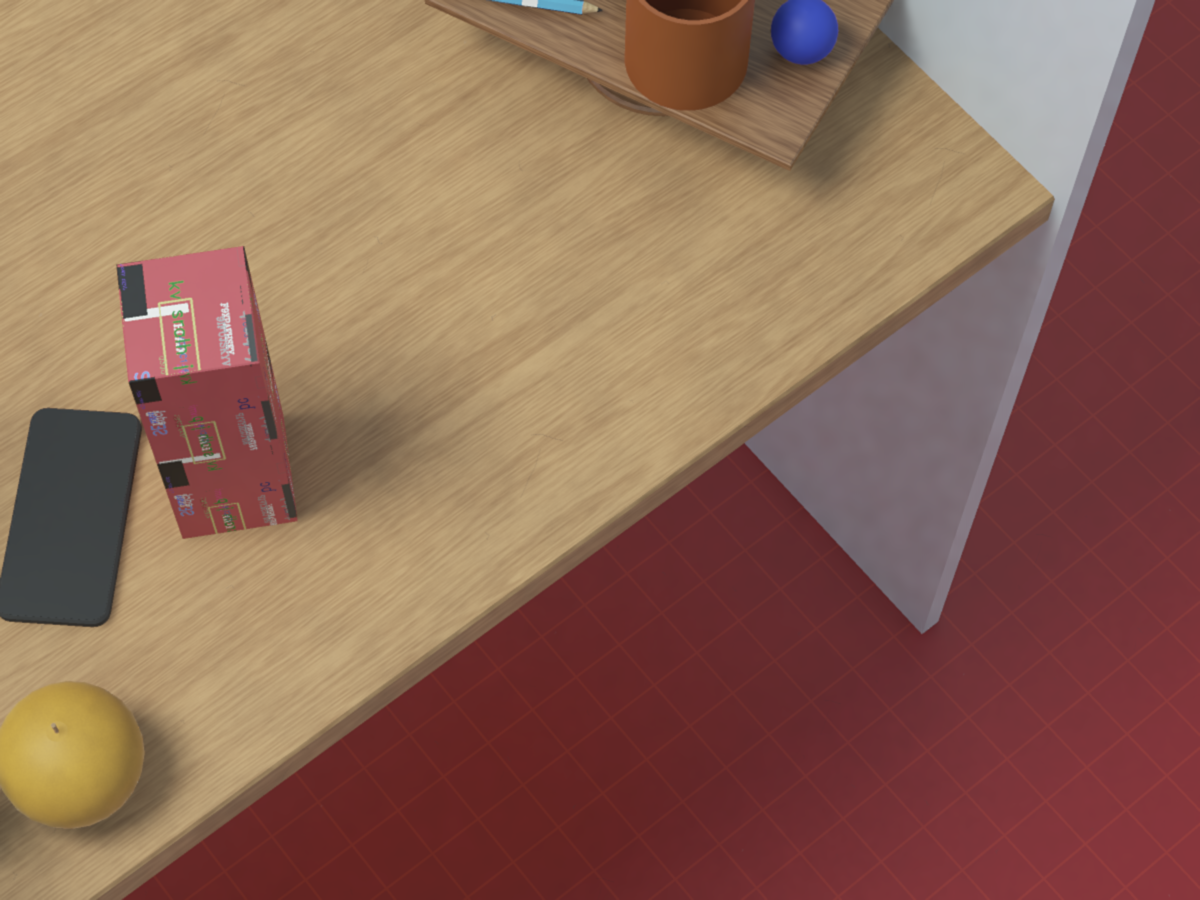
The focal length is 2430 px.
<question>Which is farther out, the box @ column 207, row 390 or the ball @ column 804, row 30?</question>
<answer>The ball.</answer>
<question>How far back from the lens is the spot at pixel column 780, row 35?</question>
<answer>About 5.0 feet.</answer>
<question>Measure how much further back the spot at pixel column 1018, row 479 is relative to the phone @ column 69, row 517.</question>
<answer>About 2.8 feet.</answer>
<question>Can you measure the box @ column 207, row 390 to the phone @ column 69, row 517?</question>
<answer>About 0.7 feet.</answer>
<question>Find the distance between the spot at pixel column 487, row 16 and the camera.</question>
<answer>About 5.2 feet.</answer>
